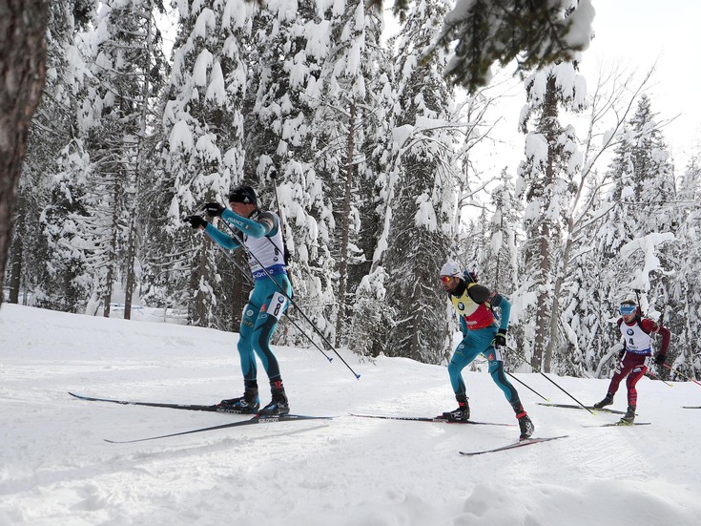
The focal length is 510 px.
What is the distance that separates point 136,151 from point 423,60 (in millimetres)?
16377

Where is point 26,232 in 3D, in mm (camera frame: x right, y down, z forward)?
(-17022, -1603, 27056)

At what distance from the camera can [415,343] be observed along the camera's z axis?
56.4 feet

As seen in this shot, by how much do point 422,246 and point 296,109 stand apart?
20.3 ft

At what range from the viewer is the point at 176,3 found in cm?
1479

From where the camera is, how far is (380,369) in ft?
37.5

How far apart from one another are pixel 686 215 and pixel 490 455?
29.1 meters

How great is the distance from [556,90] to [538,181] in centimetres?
288

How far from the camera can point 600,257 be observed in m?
26.4

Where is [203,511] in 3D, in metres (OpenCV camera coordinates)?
(-0.88, 1.49, 3.08)

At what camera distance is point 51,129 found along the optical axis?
420 inches

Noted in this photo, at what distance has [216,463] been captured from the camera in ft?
12.8

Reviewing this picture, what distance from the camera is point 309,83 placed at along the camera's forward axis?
1567 centimetres

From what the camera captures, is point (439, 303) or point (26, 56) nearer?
point (26, 56)

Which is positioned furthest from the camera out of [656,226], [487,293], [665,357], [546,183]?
[656,226]

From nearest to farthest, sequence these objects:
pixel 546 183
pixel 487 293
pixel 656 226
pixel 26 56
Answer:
pixel 26 56 < pixel 487 293 < pixel 546 183 < pixel 656 226

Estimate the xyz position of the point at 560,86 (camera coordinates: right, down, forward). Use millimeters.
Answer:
(6500, -5459, 15563)

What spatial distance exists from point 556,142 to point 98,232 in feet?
65.1

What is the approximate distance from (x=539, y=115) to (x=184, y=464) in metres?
16.2

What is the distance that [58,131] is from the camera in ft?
36.3

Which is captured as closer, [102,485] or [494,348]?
[102,485]

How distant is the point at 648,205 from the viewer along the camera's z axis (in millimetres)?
24819

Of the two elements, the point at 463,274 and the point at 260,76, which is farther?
the point at 260,76
